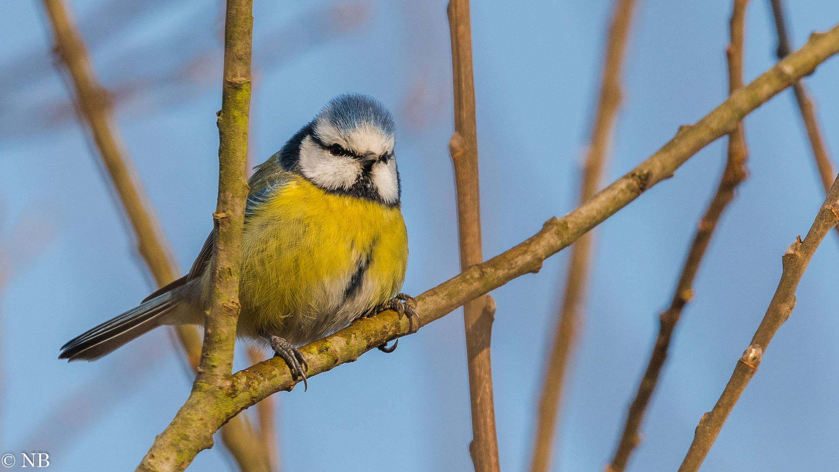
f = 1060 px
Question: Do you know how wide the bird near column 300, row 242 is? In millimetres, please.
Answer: 57 millimetres

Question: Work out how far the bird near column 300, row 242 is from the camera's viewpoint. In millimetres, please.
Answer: 268 millimetres

